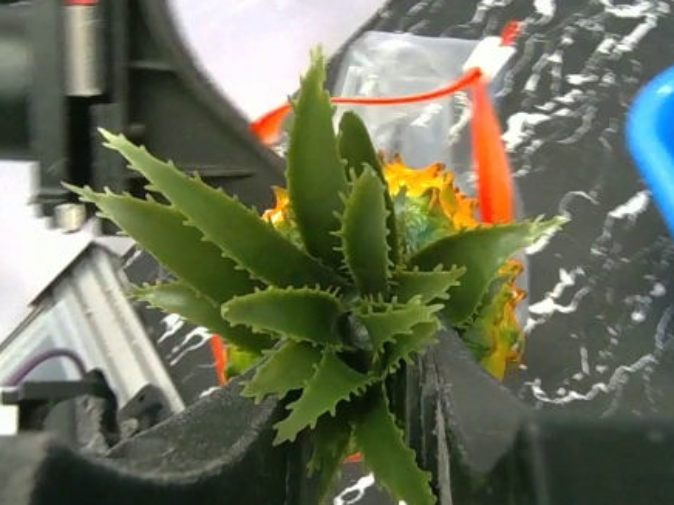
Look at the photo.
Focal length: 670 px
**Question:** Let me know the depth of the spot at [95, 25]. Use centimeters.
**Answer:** The camera is 22.3 cm from the spot at [95, 25].

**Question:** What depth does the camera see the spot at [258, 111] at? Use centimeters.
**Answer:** 75.5 cm, roughly.

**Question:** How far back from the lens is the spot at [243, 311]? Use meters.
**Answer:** Approximately 0.113 m.

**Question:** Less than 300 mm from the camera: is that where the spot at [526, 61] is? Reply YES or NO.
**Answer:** NO

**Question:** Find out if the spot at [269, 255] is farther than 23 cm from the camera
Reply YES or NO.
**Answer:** NO

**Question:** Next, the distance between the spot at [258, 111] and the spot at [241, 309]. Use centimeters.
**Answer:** approx 66.7 cm

